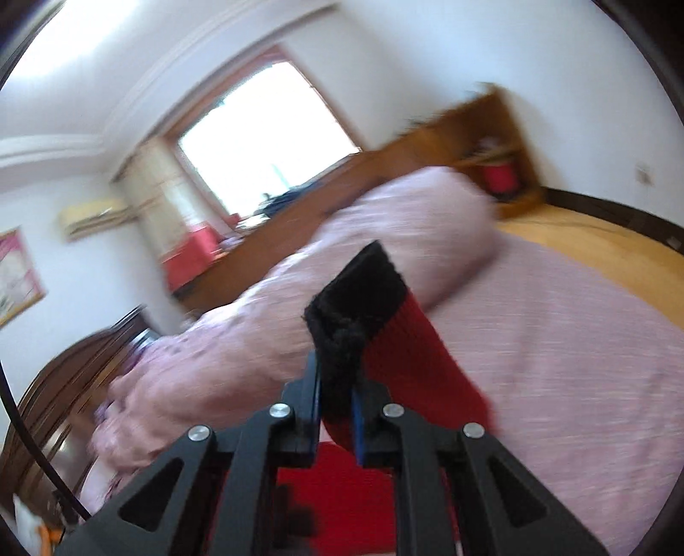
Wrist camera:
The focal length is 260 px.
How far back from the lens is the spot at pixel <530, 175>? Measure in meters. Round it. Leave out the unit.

1.18

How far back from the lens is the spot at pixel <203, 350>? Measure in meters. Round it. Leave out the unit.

0.57

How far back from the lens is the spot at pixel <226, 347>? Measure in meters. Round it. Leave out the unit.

0.50

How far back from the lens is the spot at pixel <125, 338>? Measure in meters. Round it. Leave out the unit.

1.56

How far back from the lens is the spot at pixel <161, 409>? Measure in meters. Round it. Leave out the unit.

0.48

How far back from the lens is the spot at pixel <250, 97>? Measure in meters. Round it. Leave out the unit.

2.06

